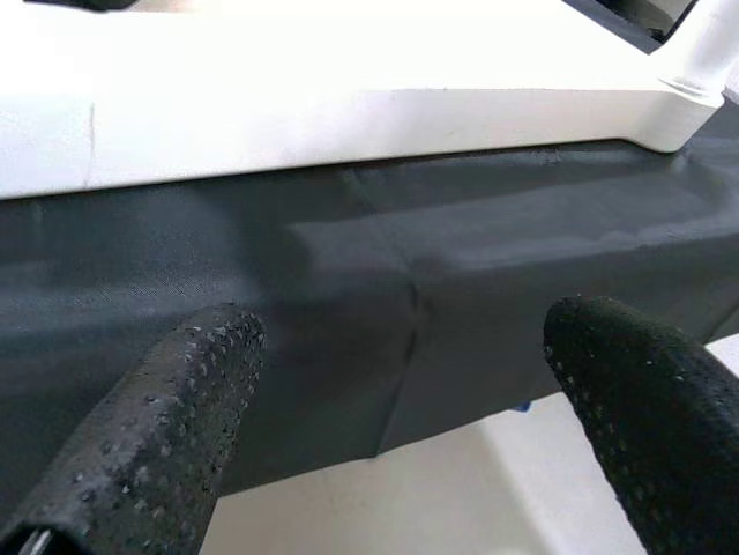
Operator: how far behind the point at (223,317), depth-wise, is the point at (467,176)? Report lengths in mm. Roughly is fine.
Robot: 126
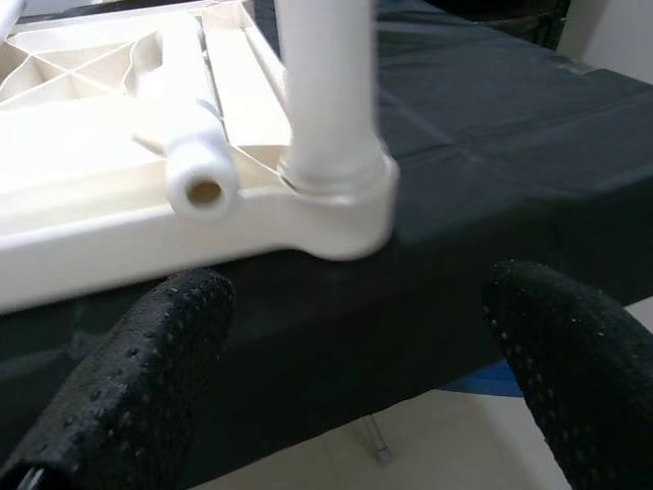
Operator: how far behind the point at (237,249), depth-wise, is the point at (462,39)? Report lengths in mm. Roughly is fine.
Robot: 265
